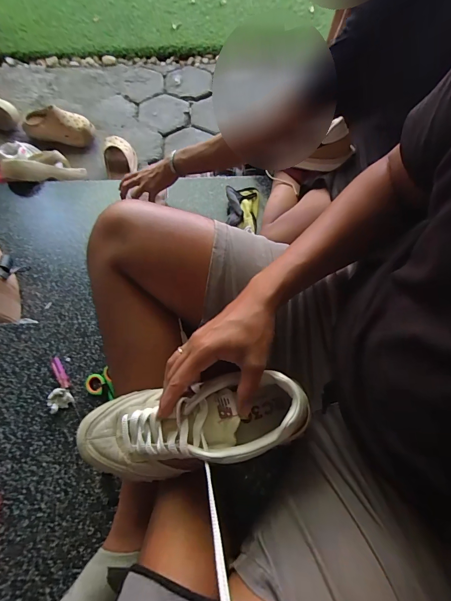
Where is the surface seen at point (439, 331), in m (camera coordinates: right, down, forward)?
(0.164, 0.023, 0.250)

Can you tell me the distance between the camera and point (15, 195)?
0.953 meters

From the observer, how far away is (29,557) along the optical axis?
472 mm

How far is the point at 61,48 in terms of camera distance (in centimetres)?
144.5

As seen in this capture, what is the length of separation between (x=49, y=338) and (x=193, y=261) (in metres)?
0.350

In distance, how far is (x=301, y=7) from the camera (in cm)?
142.3

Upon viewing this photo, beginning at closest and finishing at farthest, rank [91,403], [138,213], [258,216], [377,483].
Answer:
[377,483]
[138,213]
[91,403]
[258,216]

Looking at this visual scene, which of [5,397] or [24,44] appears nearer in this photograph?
[5,397]

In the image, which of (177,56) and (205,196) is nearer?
(205,196)

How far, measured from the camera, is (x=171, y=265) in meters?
0.444

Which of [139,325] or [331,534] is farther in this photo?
[139,325]

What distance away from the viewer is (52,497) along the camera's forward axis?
0.502 meters

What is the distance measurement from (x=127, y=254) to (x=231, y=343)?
0.197 metres

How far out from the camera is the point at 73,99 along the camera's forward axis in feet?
4.310

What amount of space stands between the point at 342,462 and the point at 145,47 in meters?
1.694

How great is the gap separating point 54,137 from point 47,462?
110.0 centimetres

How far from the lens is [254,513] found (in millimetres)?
459

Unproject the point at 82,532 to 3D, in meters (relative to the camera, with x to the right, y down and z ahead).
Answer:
(-0.212, 0.343, 0.484)

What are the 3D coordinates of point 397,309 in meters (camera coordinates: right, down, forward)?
(0.158, 0.008, 0.300)

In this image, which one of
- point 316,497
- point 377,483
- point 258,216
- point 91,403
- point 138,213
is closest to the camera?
point 377,483

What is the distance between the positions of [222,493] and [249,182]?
0.774m

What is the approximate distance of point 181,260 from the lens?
0.444 meters
